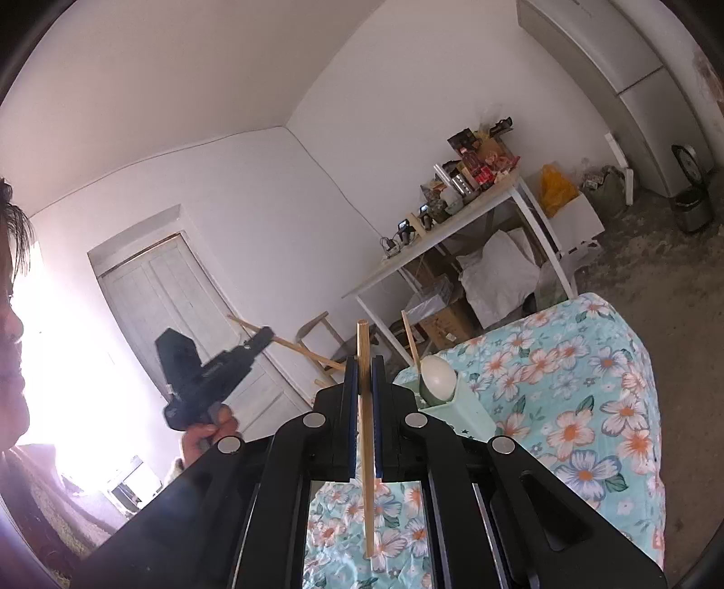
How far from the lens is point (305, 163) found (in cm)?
270.3

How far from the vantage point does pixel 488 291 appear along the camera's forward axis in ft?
5.20

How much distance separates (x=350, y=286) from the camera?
2.41 meters

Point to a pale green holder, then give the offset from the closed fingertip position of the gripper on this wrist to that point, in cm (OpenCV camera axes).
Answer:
[462, 408], offset (10.2, 8.7, 15.2)

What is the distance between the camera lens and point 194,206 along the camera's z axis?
1790 mm

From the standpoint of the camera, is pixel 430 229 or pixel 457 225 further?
pixel 430 229

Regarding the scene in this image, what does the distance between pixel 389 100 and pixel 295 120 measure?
121.9 cm

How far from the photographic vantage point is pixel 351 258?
2564 millimetres

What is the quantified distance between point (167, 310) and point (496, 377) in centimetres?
202.1

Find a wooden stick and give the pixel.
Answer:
[411,338]

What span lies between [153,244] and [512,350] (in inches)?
90.78

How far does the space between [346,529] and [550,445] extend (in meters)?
0.32

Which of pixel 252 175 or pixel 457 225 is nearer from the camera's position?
pixel 457 225

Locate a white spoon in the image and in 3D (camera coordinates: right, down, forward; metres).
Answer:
(437,374), at (0.074, 0.083, 0.290)

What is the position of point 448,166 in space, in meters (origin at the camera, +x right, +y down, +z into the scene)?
(0.642, -1.074, 2.026)

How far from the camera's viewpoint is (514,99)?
1.50 m

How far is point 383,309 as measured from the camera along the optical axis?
99.52 inches

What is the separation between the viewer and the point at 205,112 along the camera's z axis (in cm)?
164.5

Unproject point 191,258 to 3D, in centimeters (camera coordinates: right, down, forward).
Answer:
(-138.4, -31.1, 183.4)

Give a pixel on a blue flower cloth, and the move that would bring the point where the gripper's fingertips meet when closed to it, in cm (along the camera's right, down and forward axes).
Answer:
[579, 390], offset (27.3, 8.4, 14.2)

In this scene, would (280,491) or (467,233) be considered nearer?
(280,491)
